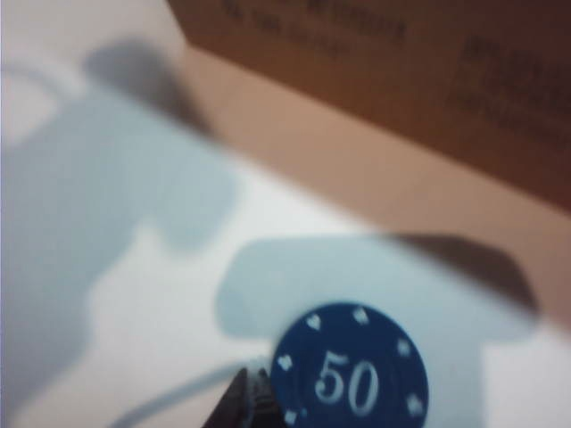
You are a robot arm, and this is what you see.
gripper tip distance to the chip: 2.4 cm
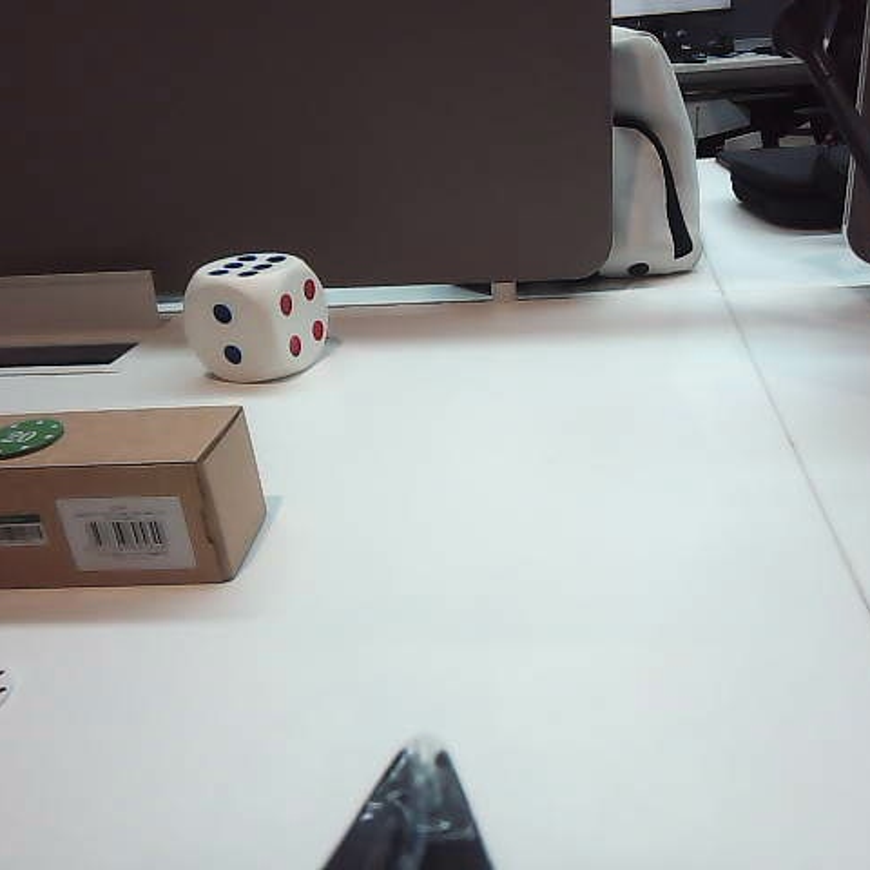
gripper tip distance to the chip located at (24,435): 39.0 cm
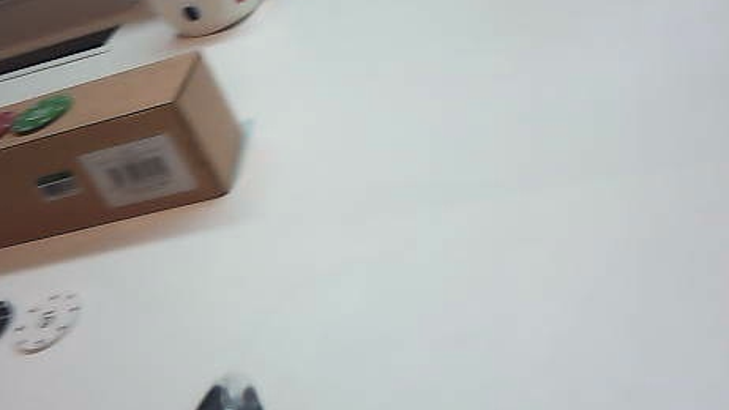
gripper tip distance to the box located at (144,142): 31.9 cm
